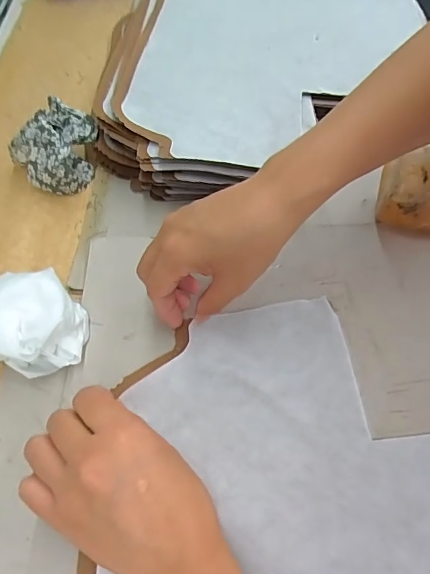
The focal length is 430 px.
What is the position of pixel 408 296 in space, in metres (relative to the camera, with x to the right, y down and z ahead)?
(0.153, 0.008, 0.338)

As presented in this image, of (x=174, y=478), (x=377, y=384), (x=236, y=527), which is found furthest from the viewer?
(x=377, y=384)

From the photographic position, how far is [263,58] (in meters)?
0.44

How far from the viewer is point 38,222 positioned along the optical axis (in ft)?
1.36

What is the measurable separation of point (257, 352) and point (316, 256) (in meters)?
0.10

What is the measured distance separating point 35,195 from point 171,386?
253mm

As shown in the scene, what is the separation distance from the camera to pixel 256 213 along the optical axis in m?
0.27

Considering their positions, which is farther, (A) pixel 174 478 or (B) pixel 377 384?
(B) pixel 377 384

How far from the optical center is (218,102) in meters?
0.40

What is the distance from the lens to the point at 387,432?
0.944 feet

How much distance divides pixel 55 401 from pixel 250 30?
0.42 metres

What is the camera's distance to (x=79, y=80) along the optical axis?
55.2cm

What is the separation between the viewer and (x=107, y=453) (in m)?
0.23

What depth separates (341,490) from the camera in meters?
0.27

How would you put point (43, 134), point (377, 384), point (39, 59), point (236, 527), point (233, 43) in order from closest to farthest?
point (236, 527), point (377, 384), point (43, 134), point (233, 43), point (39, 59)

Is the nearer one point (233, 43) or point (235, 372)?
point (235, 372)

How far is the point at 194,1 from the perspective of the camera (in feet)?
1.79

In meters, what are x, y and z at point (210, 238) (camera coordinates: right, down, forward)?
(-0.003, -0.031, 0.272)

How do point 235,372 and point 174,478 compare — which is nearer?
point 174,478

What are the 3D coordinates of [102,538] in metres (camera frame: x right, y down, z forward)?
(-0.059, 0.131, 0.228)

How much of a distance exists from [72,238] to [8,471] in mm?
203

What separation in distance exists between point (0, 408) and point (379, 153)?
0.32 meters

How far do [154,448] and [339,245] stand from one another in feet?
0.74
